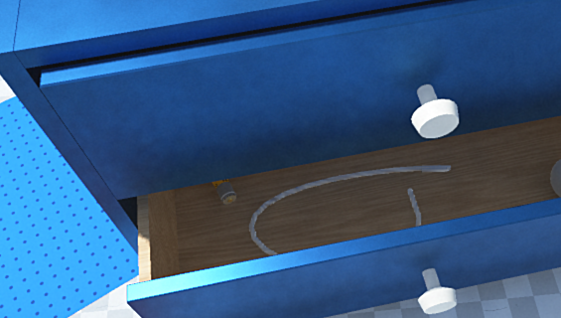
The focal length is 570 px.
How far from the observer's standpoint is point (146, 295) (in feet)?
1.224

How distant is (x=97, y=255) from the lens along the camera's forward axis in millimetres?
540

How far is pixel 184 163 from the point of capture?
0.368m

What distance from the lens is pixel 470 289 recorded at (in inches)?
19.33

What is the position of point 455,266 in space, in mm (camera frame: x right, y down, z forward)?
(132, 81, 428)

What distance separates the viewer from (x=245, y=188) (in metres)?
0.545

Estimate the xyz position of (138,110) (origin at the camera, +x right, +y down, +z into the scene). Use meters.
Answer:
(-0.078, -0.027, 0.318)

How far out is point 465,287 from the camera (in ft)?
1.615

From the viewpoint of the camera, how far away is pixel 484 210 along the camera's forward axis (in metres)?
0.510

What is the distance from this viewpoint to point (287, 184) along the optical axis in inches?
21.38

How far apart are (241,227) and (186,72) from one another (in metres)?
0.251

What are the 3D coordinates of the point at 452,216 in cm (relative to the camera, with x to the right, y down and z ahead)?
(15.5, 5.2, 51.0)

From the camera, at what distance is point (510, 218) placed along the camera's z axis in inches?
14.83
